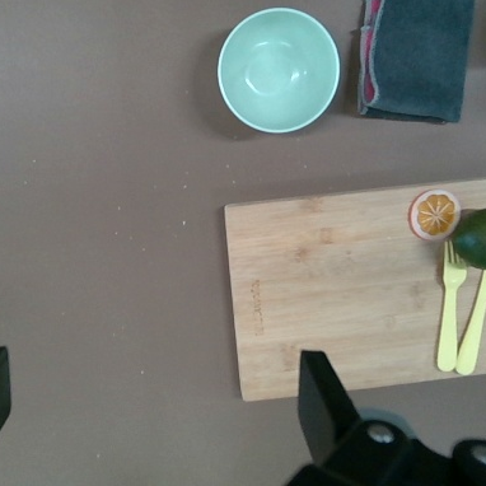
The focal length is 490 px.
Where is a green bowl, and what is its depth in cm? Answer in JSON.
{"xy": [277, 71], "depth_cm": 51.9}
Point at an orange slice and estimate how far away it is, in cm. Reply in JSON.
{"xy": [435, 209], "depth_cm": 54.2}
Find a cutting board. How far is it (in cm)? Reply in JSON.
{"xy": [333, 276], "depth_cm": 55.6}
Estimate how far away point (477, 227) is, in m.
0.505
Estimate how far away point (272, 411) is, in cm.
59.8
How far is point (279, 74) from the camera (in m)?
0.519
